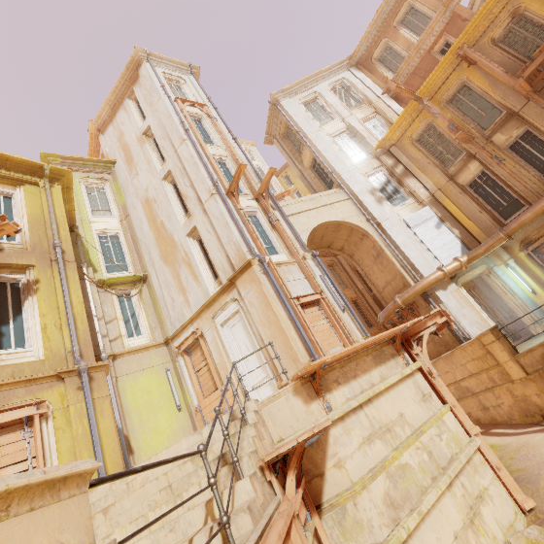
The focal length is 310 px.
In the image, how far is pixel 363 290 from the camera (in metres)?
27.3

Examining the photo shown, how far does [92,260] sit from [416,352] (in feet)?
46.8

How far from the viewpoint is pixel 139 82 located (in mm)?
18403

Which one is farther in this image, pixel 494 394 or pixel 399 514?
pixel 494 394

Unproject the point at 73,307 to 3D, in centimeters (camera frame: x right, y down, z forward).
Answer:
(-610, 106, 979)

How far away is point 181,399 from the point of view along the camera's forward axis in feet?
41.6

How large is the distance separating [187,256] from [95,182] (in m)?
9.08

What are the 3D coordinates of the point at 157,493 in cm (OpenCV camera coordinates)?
(-182, 354, 520)

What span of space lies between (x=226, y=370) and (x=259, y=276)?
3717 mm

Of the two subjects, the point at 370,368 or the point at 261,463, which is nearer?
the point at 261,463

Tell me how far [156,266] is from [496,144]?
1711cm

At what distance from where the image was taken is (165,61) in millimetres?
19008

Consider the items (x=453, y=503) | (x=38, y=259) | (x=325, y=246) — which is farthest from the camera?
(x=325, y=246)

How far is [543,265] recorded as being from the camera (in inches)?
516

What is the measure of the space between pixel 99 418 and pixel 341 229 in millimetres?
13516

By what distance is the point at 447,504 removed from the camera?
6671 mm

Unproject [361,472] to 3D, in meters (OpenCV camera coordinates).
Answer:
(1.80, 3.98, 6.35)

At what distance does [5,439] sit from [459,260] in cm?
1639

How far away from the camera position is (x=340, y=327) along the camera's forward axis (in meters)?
11.6

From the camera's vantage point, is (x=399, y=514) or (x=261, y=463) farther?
(x=399, y=514)

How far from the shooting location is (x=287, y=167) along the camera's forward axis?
49.5 metres

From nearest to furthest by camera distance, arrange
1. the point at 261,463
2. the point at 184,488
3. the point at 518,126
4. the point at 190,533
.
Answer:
the point at 190,533 → the point at 261,463 → the point at 184,488 → the point at 518,126

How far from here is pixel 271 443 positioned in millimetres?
6435
